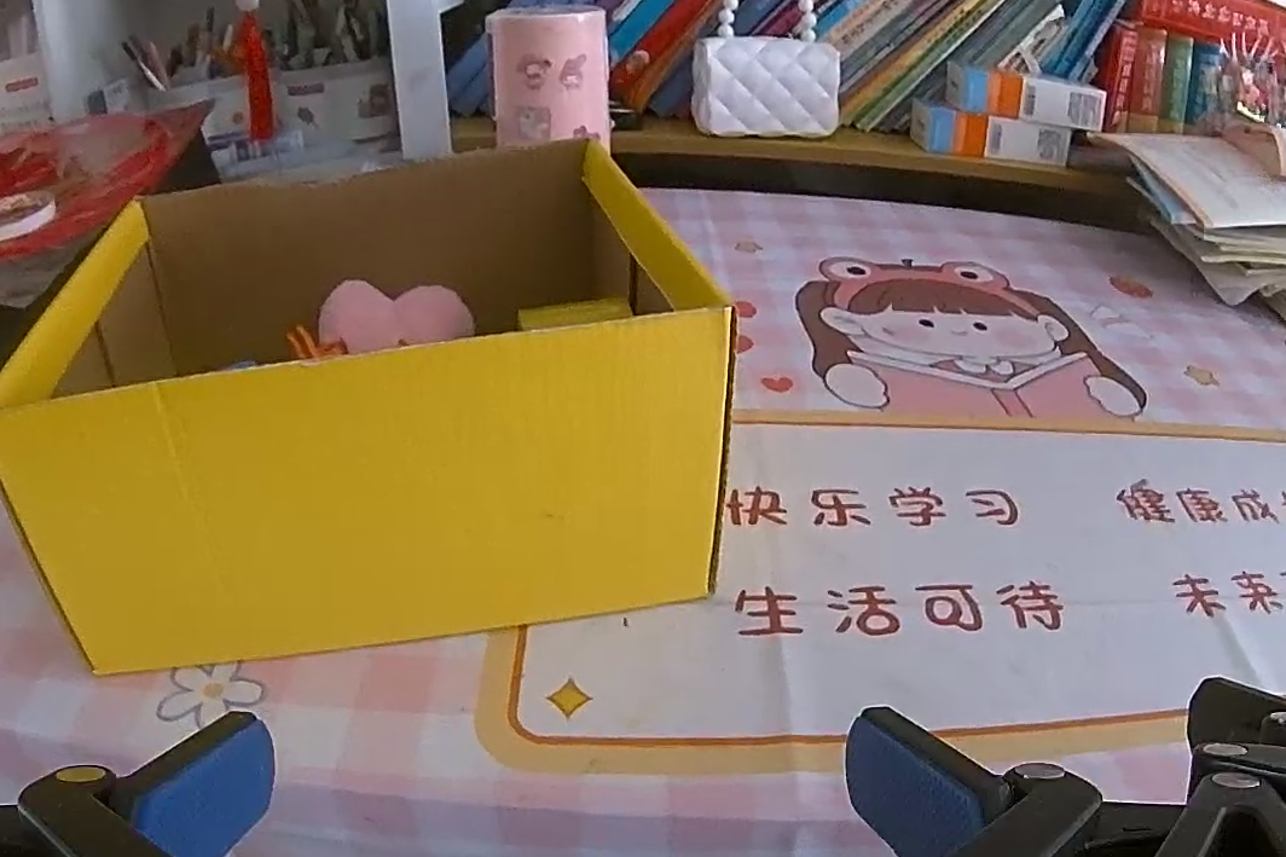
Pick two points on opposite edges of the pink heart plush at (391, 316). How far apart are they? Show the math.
Physical size ≈ 7.7 cm
Edges: (318, 316), (471, 316)
Size in pixels = 471 − 318 = 153 px
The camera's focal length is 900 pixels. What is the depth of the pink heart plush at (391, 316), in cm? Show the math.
Distance = focal length × physical size ÷ size in pixels = 900 × 7.7 ÷ 153 = 45.3 cm
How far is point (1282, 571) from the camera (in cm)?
32.7
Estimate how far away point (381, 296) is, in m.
0.429
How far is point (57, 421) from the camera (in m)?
0.240
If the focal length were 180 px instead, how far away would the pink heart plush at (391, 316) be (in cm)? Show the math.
Distance = focal length × physical size ÷ size in pixels = 180 × 7.7 ÷ 153 = 9.1 cm
